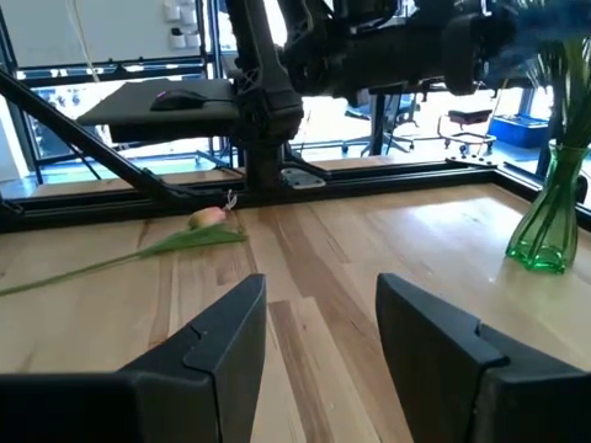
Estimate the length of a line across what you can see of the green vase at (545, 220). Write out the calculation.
Actual span ≈ 12.4 cm
Edges: (538, 270), (556, 146)
Span in the image = √((556 - 538)² + (270 - 146)²) = 125 px
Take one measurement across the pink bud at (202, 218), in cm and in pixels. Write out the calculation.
Actual span ≈ 4.3 cm
Edges: (189, 222), (224, 212)
Span in the image = √((224 - 189)² + (222 - 212)²) = 36 px
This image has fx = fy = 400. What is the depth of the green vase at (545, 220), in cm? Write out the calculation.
Depth = focal length × actual span / span in the image = 400 × 12.4 / 125 = 39.7 cm
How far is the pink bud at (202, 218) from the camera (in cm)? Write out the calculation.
Depth = focal length × actual span / span in the image = 400 × 4.3 / 36 = 47.8 cm
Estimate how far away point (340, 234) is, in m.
0.489
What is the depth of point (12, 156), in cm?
282.6
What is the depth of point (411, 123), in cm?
351.3
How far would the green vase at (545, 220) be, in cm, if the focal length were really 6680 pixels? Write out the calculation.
Depth = focal length × actual span / span in the image = 6680 × 12.4 / 125 = 662.7 cm
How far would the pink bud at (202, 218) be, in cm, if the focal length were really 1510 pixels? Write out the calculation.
Depth = focal length × actual span / span in the image = 1510 × 4.3 / 36 = 180.4 cm
